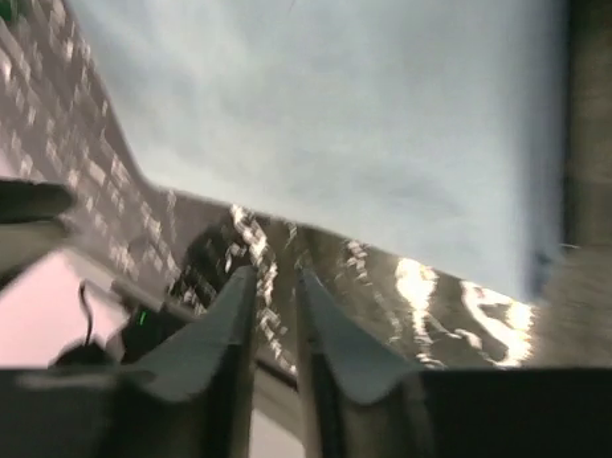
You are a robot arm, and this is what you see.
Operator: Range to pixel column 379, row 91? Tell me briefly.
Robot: The camera sees pixel column 379, row 91 at a depth of 0.186 meters.
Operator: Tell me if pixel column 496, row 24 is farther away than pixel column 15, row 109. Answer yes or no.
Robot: No
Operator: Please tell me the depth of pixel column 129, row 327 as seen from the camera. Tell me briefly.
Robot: In this image, the depth of pixel column 129, row 327 is roughly 0.657 meters.
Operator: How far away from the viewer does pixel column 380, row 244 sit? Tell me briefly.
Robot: Pixel column 380, row 244 sits 0.242 meters from the camera.
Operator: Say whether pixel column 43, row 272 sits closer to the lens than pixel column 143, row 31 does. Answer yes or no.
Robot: No
